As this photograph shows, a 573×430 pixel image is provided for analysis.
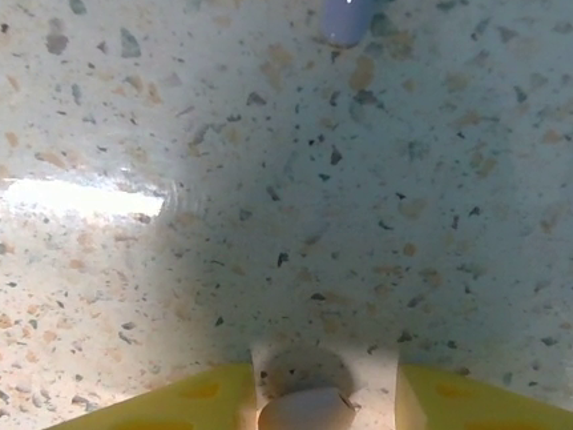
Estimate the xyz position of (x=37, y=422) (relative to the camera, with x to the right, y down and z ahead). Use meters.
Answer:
(-0.048, 0.040, 0.105)

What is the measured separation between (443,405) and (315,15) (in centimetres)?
5.6

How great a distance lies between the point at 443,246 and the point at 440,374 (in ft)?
0.07

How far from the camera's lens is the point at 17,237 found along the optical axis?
3.32 inches

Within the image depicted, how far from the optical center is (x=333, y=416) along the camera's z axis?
0.09m

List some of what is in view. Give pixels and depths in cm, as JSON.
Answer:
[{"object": "worktop", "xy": [488, 204], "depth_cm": 7.3}, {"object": "pale earbud", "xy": [305, 424], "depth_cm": 8.6}]

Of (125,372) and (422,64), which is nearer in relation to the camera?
(422,64)

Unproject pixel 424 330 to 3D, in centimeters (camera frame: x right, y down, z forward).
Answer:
(2.3, 1.9, 8.5)

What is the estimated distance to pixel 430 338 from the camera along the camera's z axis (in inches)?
3.37

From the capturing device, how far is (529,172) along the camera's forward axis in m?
0.07

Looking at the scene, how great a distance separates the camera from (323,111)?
69 mm

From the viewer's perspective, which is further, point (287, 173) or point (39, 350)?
point (39, 350)

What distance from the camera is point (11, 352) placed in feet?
0.32

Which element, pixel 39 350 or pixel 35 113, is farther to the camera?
pixel 39 350

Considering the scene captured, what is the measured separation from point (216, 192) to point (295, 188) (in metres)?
0.01

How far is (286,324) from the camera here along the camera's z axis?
8.7cm

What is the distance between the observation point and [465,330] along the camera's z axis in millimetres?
84

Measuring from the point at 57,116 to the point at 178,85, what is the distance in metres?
0.02
